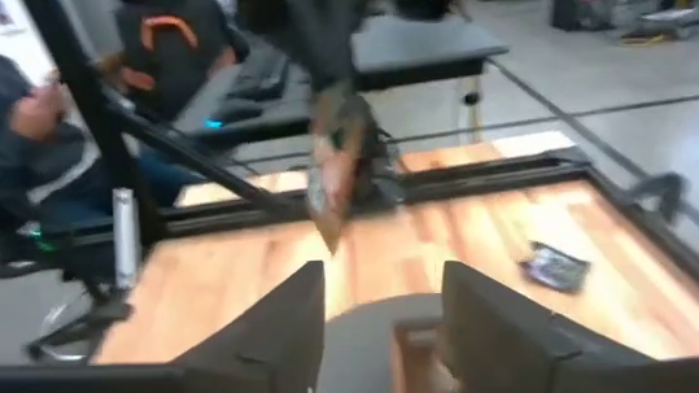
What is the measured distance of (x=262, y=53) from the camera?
1.373m

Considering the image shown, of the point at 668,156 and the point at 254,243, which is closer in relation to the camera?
the point at 254,243

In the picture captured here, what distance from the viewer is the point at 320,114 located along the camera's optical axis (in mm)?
177

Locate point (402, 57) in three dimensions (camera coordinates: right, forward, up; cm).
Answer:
(11.7, 93.1, 30.4)

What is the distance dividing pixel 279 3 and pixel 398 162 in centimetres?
60.8

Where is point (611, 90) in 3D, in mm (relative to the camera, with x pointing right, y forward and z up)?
(1953, 3139, 791)

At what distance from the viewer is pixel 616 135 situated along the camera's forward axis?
2544 millimetres

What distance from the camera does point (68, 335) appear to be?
5.098 feet

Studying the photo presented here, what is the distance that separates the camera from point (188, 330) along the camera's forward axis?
20.75 inches

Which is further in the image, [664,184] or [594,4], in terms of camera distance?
[594,4]

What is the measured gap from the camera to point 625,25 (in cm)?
431.0

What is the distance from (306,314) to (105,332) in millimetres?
585

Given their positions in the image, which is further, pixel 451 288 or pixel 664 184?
pixel 664 184

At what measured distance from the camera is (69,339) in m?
1.551

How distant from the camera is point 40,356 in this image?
5.134 feet

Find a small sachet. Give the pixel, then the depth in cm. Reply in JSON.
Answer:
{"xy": [324, 195], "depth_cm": 17.0}

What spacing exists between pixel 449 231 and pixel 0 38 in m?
5.782

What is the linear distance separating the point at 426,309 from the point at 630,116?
2.922m
